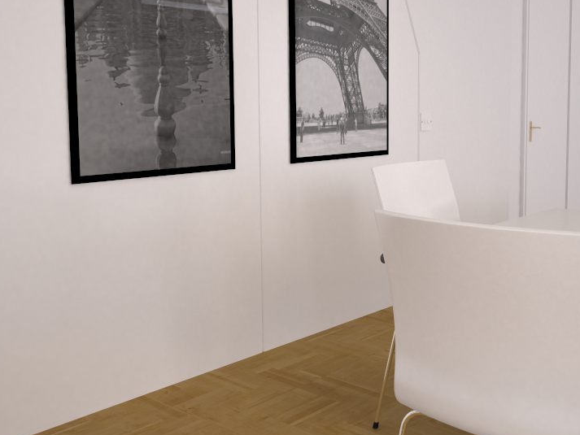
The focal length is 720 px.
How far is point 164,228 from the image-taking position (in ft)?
9.72

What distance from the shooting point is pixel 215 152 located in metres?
3.09

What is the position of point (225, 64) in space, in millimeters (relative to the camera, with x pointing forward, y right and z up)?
(3080, -277, 658)

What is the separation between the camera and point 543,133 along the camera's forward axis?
575cm

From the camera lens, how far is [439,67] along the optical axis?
431cm

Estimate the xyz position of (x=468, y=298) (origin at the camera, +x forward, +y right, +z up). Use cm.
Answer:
(146, 36, -16)

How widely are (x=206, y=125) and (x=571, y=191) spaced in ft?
14.2

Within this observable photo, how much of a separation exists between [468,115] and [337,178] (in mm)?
1359

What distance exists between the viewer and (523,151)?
217 inches

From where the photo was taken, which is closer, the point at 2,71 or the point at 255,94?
the point at 2,71

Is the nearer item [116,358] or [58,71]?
[58,71]

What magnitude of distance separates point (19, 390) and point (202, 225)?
95 cm

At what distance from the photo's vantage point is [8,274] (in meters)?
2.51

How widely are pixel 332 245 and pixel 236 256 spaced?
66 centimetres

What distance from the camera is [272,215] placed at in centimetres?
340

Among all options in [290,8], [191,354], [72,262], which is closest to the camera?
[72,262]

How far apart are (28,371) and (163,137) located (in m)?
0.99

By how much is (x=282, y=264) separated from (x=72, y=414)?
1173 mm

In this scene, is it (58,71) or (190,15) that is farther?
(190,15)

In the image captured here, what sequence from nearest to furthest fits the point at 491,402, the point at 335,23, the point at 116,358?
the point at 491,402, the point at 116,358, the point at 335,23

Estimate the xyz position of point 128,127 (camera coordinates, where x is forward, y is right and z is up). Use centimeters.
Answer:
(277, -62, 35)

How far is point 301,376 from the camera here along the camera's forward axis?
3.14 meters

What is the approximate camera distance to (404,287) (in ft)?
5.25
